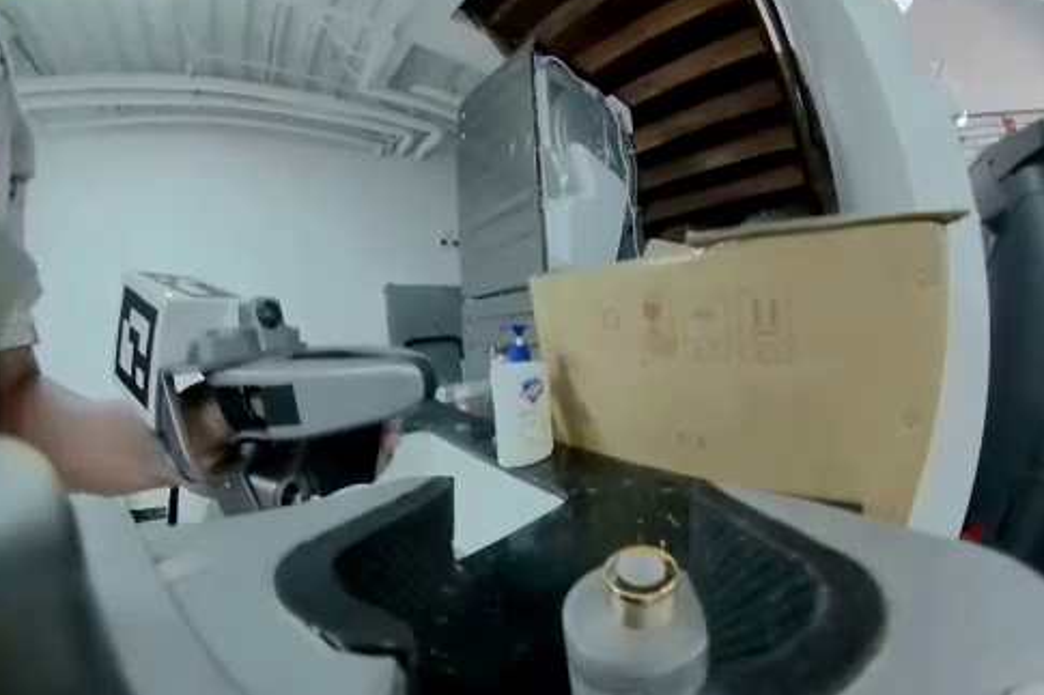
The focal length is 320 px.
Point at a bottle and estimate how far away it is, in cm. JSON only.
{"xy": [517, 379], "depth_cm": 44.7}
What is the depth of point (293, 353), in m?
0.153
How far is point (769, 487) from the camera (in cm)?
30.1
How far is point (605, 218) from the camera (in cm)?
104.2
